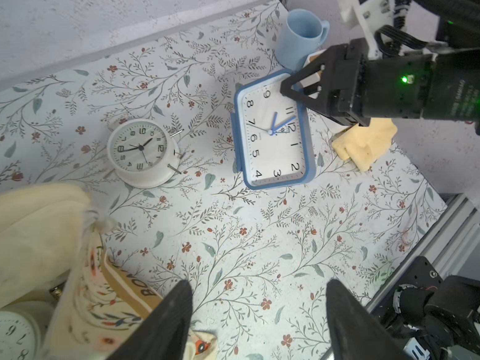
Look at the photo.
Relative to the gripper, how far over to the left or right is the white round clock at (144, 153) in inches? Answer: left: 8
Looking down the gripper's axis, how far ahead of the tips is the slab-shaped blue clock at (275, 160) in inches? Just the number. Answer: 8
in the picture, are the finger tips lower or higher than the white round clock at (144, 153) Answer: lower
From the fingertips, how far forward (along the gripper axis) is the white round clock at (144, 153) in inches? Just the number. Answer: 10
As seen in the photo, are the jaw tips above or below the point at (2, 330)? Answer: above
